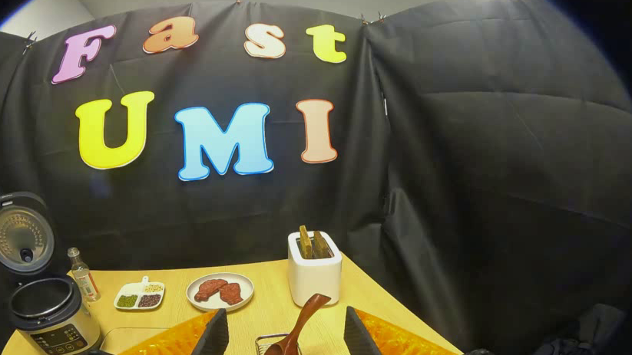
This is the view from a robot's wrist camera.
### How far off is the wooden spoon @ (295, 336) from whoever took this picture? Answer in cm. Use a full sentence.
The image puts the wooden spoon @ (295, 336) at a depth of 33.6 cm.

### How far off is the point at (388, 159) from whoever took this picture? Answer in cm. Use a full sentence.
The image puts the point at (388, 159) at a depth of 110.7 cm.

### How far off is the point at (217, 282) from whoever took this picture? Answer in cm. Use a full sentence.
The image puts the point at (217, 282) at a depth of 63.3 cm.

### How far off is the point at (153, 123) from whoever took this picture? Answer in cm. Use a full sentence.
The image puts the point at (153, 123) at a depth of 72.9 cm.

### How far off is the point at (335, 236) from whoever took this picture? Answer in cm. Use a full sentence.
The image puts the point at (335, 236) at a depth of 105.2 cm.

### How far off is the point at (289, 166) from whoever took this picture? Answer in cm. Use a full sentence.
The image puts the point at (289, 166) at a depth of 95.6 cm.

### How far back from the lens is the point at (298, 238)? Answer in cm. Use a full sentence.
The distance from the camera to the point at (298, 238) is 66.9 cm.

